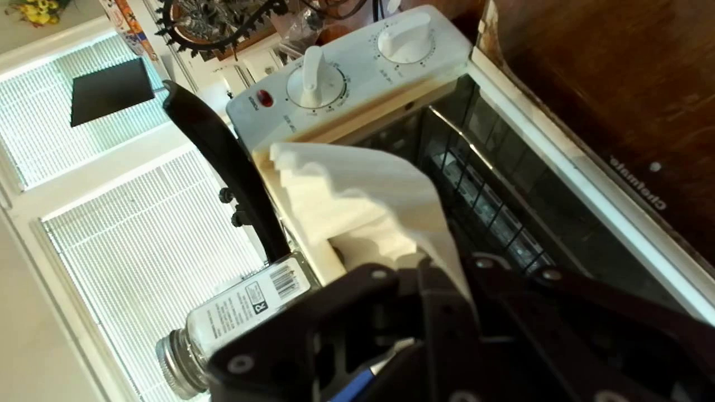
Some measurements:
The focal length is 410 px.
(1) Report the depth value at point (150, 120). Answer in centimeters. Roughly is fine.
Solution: Somewhere near 222 centimeters.
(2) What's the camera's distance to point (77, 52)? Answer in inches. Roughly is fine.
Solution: Close to 87 inches.
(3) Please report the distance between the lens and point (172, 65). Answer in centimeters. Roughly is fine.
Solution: Maybe 194 centimeters.
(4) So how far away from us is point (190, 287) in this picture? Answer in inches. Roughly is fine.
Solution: Depth: 84 inches.
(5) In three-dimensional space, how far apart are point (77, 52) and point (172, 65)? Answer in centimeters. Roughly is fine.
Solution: About 70 centimeters.
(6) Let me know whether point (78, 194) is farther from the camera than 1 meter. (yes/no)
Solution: Yes.
